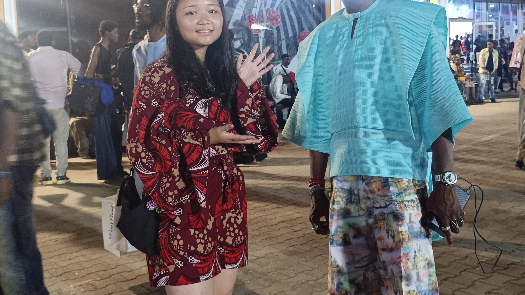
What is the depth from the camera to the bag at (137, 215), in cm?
201.0
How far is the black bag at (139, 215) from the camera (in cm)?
201.0
